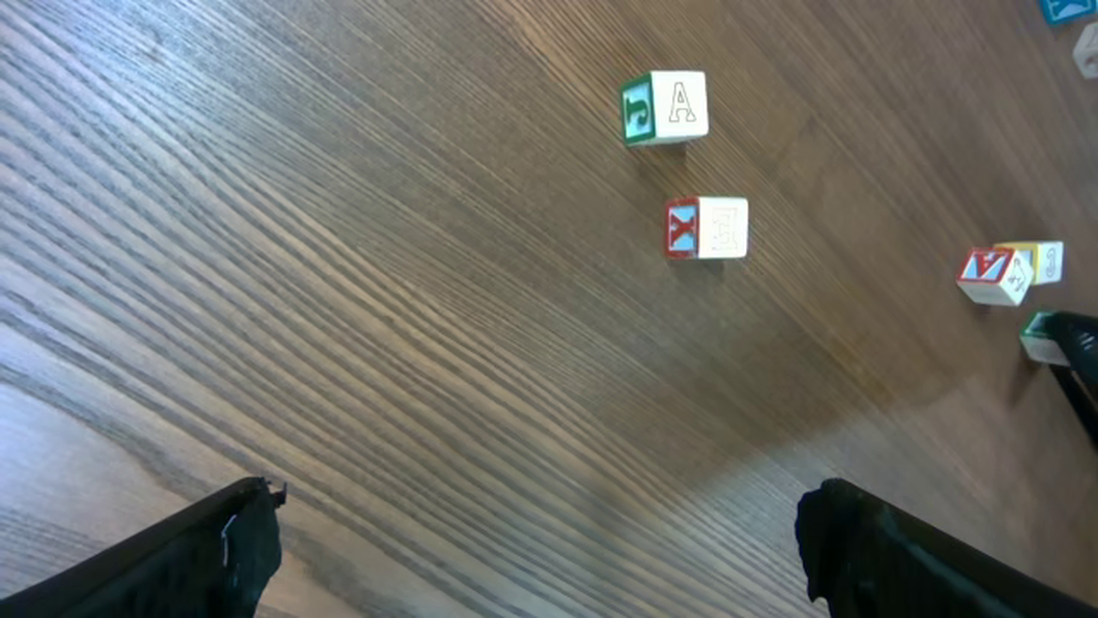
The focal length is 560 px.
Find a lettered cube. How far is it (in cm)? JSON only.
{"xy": [997, 273], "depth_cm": 37.8}
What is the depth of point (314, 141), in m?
0.23
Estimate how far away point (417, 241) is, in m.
0.25
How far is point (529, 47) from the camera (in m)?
0.26
